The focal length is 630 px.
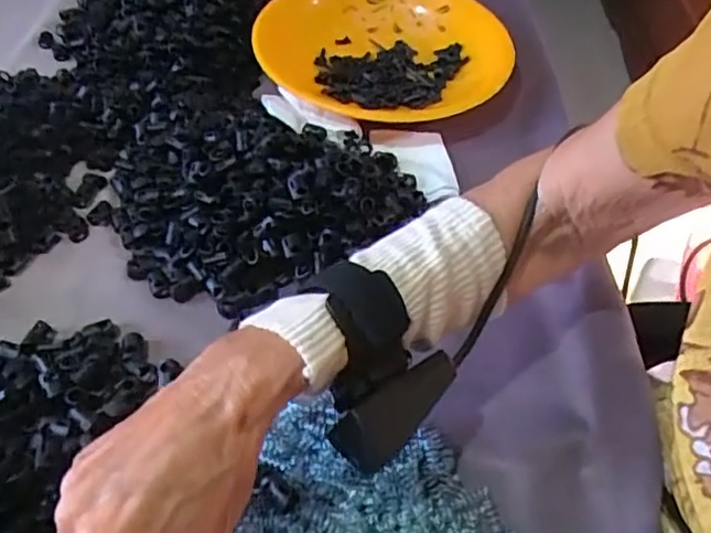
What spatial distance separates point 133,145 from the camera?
20.94 inches

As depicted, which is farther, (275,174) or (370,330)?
(275,174)

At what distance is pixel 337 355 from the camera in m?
0.288

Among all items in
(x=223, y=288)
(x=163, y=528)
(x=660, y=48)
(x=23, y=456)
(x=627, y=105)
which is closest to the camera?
(x=163, y=528)

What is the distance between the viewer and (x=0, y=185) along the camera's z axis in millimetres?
478

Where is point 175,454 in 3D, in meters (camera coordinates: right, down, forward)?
(-0.070, 0.072, 0.252)

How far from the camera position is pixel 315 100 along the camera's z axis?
0.541 meters

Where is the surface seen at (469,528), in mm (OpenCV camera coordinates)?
(60, 137, 349)

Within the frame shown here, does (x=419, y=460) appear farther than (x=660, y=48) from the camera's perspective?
No

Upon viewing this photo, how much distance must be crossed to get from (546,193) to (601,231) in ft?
0.125

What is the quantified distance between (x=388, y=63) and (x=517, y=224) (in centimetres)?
33.8

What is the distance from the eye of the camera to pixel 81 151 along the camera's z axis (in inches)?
21.02

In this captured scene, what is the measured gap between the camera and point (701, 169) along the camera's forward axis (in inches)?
10.49

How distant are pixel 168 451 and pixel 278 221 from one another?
0.233 meters

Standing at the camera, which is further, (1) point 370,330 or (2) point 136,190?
(2) point 136,190

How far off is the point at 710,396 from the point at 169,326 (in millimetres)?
319

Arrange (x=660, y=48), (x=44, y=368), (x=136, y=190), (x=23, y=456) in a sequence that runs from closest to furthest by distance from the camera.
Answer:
(x=23, y=456) < (x=44, y=368) < (x=136, y=190) < (x=660, y=48)

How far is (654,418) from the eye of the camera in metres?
0.362

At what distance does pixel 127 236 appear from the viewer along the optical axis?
47.7 centimetres

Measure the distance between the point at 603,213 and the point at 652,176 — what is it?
0.044m

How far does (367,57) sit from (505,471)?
42.0 centimetres

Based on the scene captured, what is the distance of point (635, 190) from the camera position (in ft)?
0.982

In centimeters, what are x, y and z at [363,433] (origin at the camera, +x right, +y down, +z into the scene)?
(0.3, 7.7, 30.2)
